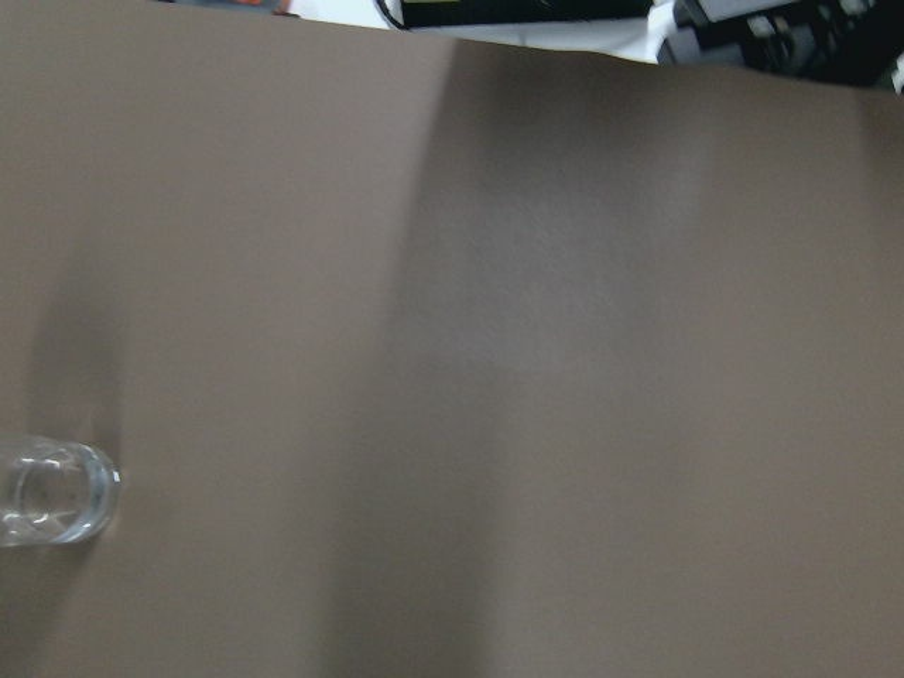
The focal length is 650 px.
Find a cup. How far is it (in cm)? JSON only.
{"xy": [58, 486], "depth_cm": 41.6}
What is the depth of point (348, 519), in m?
0.41
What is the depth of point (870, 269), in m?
0.44
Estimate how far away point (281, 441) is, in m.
0.42
